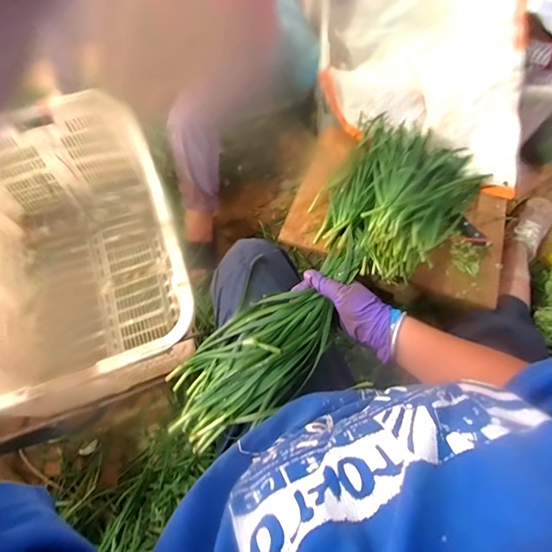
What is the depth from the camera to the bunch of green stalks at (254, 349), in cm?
54.4
